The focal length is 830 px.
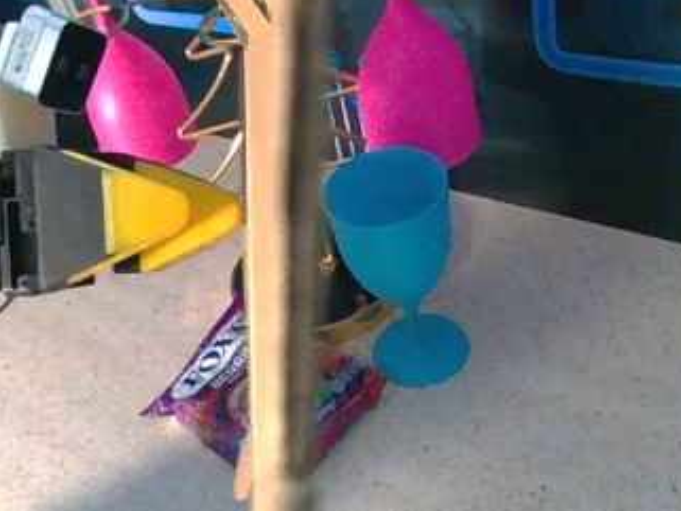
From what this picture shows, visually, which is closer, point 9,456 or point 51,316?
point 9,456

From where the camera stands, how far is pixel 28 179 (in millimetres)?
339

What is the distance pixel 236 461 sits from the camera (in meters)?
0.600

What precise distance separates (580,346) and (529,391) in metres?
0.055

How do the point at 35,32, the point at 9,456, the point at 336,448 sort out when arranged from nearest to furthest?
the point at 35,32
the point at 336,448
the point at 9,456

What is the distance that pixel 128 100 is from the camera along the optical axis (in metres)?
0.633

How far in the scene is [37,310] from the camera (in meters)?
0.795

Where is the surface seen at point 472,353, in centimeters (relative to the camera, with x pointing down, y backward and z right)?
(7.5, -64.8, 10.0)

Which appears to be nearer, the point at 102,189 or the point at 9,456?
the point at 102,189

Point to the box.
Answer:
[278,236]

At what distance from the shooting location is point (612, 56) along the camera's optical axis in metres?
0.619

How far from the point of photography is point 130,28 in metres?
0.924

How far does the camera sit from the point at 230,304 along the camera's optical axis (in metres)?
0.744

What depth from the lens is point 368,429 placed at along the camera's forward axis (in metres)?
0.614

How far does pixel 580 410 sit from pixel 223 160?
430 mm

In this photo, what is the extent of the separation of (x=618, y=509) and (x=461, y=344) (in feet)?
0.561

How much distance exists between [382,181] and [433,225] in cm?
4.9

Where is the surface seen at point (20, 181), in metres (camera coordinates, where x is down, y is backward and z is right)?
(-0.032, -0.343, -0.136)

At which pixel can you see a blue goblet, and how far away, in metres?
(395, 244), 0.536 metres
